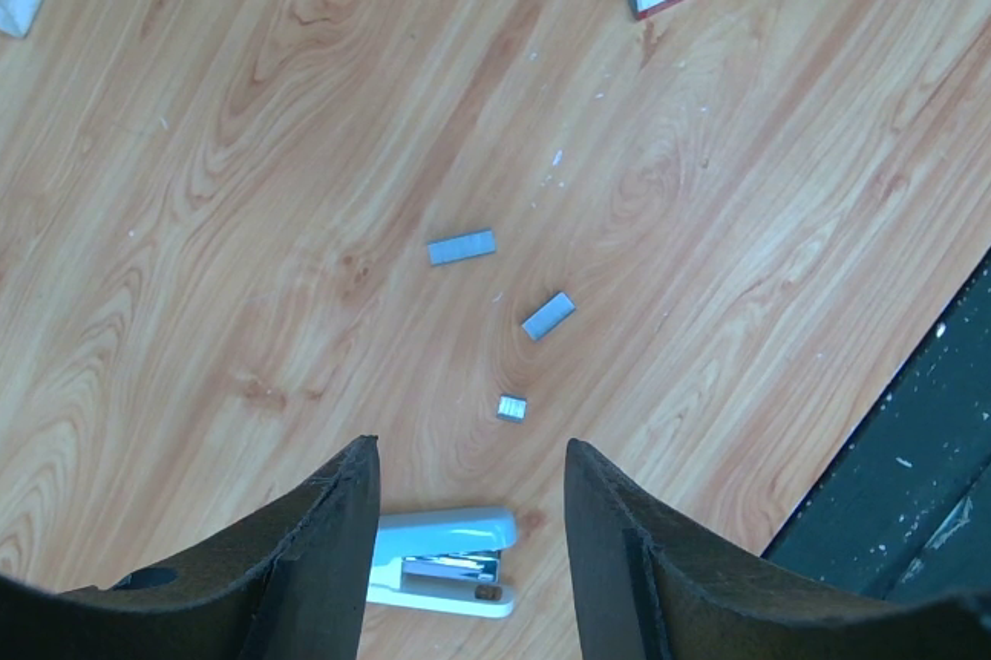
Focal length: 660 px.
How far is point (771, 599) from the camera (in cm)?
6.5
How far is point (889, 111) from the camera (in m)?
0.332
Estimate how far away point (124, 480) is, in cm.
39.3
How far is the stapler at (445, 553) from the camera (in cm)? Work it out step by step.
Real size ~ 5.3 cm
Edges: (439, 610), (450, 511)
Size in pixels = sqrt((450 - 439)**2 + (610 - 511)**2) = 100 px
Depth = focal length * real size / size in pixels = 660 * 5.3 / 100 = 35.0 cm
